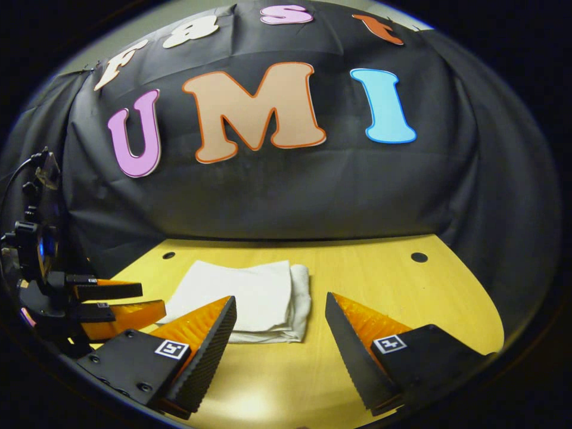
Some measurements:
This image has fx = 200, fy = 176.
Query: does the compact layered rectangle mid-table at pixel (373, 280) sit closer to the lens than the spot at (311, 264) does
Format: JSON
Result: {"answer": true}
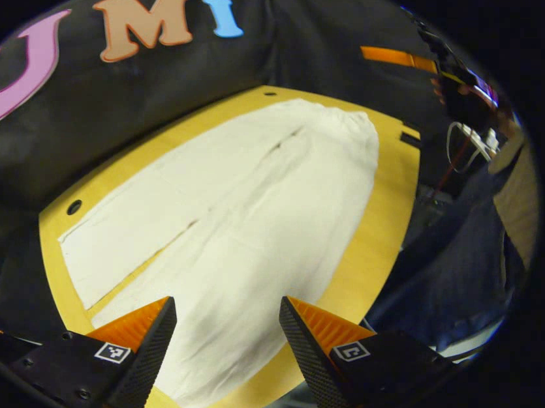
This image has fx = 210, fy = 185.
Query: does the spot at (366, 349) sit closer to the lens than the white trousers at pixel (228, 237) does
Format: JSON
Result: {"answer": true}
